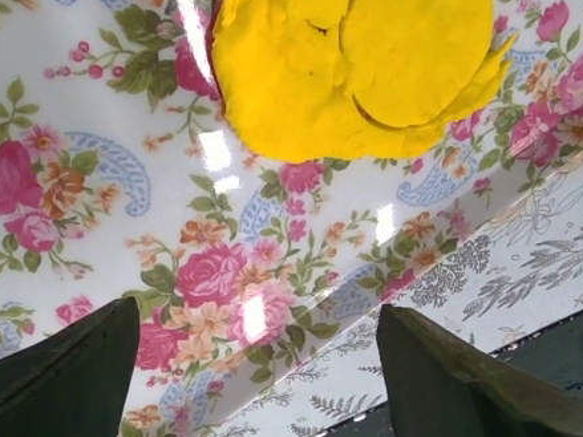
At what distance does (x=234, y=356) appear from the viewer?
0.842ft

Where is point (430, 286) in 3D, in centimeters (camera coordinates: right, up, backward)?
(6.9, -3.4, -28.8)

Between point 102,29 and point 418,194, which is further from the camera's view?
point 418,194

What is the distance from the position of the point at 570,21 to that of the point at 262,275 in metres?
0.17

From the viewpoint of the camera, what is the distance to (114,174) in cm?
19.9

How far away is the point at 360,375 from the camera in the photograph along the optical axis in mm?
297

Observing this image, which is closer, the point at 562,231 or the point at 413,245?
the point at 413,245

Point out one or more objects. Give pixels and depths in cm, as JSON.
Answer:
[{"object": "irregular dough", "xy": [282, 83], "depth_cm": 20.0}, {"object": "flat round dumpling wrapper", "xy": [416, 25], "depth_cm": 20.8}]

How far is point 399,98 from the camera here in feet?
0.72

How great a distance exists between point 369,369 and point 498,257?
0.09 m

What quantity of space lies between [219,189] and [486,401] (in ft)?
0.49

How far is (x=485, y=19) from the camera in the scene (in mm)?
218

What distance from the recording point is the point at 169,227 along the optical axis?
0.22 metres

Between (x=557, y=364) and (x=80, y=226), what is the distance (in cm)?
29.9

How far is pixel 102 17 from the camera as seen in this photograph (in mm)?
177

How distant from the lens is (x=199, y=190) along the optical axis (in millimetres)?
214

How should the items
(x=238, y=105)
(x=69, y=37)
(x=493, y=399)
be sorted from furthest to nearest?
(x=238, y=105) > (x=69, y=37) > (x=493, y=399)

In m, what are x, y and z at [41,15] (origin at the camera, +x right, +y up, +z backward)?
(-0.076, 0.061, -0.171)
